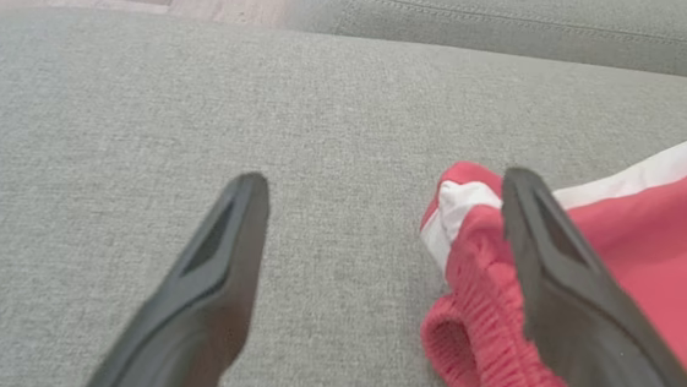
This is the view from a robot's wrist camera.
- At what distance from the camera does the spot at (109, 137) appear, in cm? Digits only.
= 27
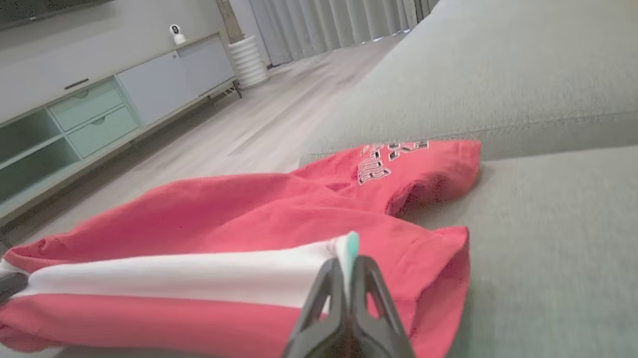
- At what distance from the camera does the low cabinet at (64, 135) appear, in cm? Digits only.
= 210
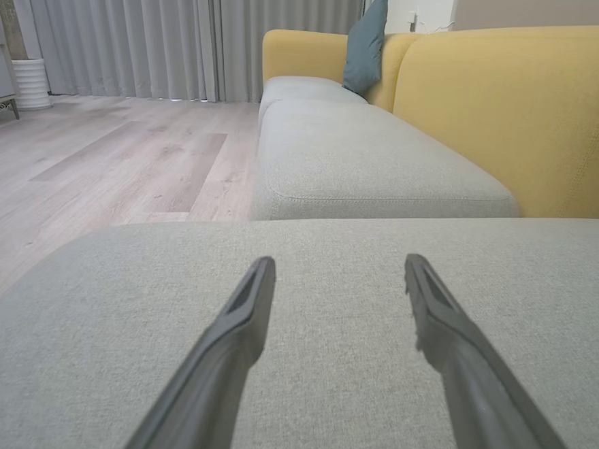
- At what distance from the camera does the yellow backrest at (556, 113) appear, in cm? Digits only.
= 62
